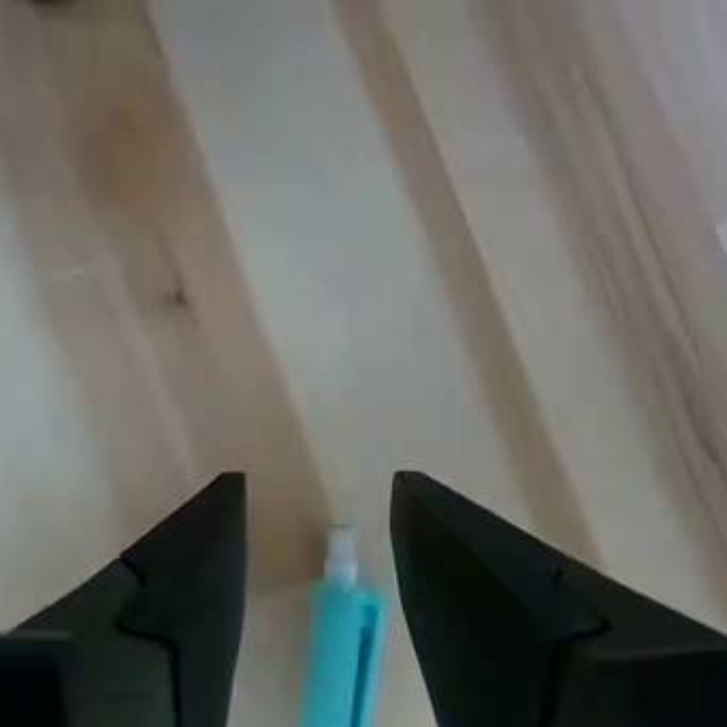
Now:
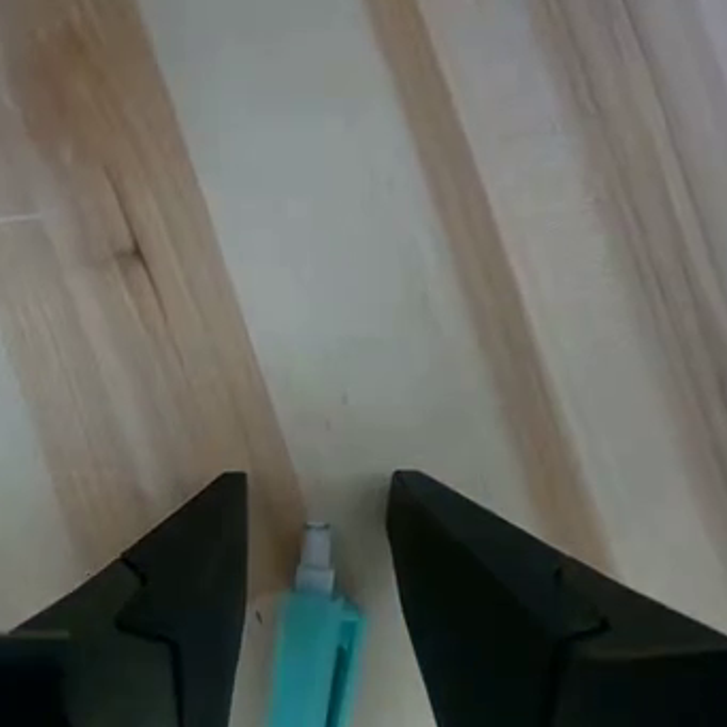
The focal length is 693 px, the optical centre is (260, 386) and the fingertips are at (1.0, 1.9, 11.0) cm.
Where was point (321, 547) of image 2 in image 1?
[346, 544]
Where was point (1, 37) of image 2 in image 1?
[62, 129]
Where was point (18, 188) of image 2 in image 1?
[77, 247]
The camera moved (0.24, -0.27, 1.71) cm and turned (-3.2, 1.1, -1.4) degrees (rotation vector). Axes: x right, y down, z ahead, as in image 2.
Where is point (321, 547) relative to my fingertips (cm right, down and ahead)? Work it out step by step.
Same point in image 1: (346, 544)
Lens distortion: small
With the camera's turn undone = (346, 544) rotated by (3.2, -1.1, 1.4) degrees = (328, 505)
Parallax in y = 505 − 547 = -42 px
Pixels from centre = 505 − 386 = 119 px
Depth = (focal length × move down − pixels from centre × move ahead) / parallax = (693 × (-0.27) − 119 × 1.71) / (-42) = (-187.11 − 203.49) / (-42) = -390.6 / (-42) = 9.3 cm
Right of the camera = (x − centre x) × depth / focal length = (321 − 260) × 9.3 / 693 = 0.8 cm
Down from the camera = (y − centre y) × depth / focal length = (547 − 386) × 9.3 / 693 = 2.2 cm
From the fingertips = (right, down, depth) − fingertips = (0.8, 2.2, 9.3) − (1.0, 1.9, 11.0) = (-0.2, 0.3, -1.7) cm
Is that point where the fingertips would close? yes
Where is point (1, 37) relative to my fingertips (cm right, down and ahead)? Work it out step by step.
Same point in image 1: (62, 129)
Lens distortion: small
With the camera's turn undone = (62, 129) rotated by (3.2, -1.1, 1.4) degrees = (50, 77)
Parallax in x = 50 − 1 = 49 px
Pixels from centre = 50 − 260 = -210 px
Depth = (focal length × move right − pixels from centre × move ahead) / parallax = (693 × 0.24 − (-210) × 1.71) / 49 = (166.32 − (-359.1)) / 49 = 525.42 / 49 = 10.7 cm
Right of the camera = (x − centre x) × depth / focal length = (1 − 260) × 10.7 / 693 = -4.0 cm
Down from the camera = (y − centre y) × depth / focal length = (37 − 386) × 10.7 / 693 = -5.4 cm
From the fingertips = (right, down, depth) − fingertips = (-4.0, -5.4, 10.7) − (1.0, 1.9, 11.0) = (-5.0, -7.3, -0.3) cm
Is that point where the fingertips would close? no
